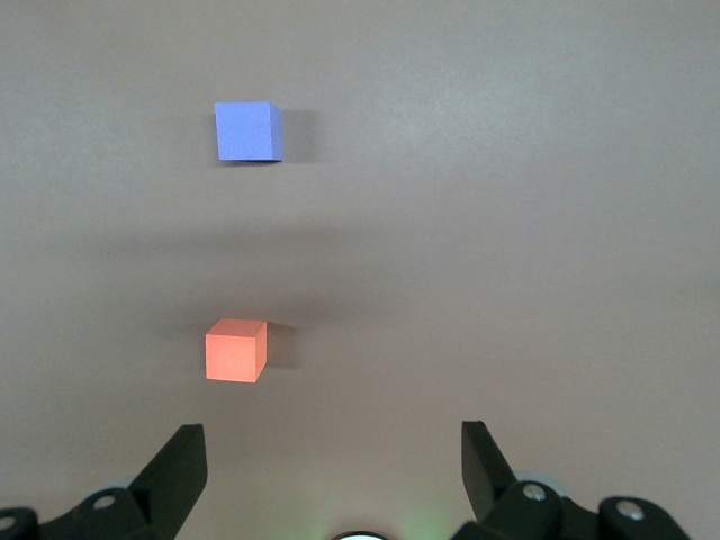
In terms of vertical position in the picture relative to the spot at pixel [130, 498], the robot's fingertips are further up.
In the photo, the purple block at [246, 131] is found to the left of the gripper.
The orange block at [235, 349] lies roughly 399 mm from the fingertips.
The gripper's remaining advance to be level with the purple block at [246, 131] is 325 mm.
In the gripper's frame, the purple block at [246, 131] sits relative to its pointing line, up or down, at 174 mm up.
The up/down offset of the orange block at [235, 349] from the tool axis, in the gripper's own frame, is 78 mm down.
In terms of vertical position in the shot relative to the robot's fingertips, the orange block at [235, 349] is further up.
